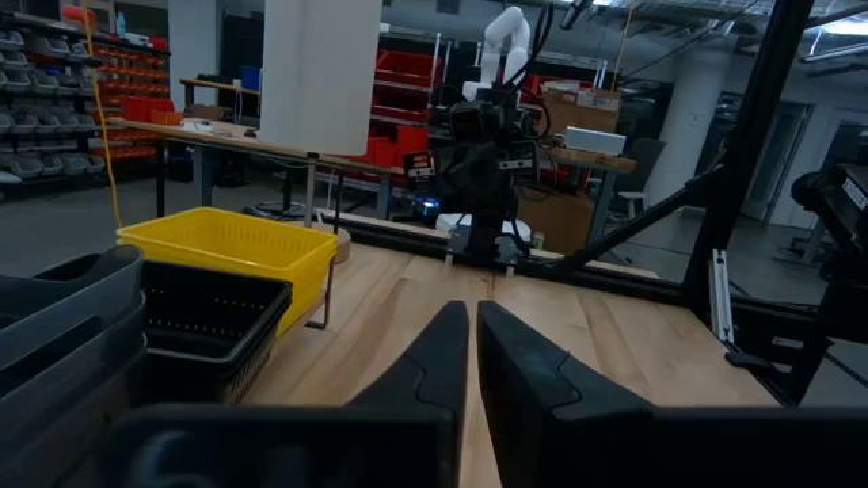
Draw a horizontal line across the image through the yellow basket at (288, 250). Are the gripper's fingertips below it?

yes

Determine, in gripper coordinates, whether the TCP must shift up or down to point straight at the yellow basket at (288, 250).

down

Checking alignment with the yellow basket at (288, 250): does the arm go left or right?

left

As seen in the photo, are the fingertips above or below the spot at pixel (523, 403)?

above

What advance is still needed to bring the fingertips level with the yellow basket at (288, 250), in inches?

around 14.4in

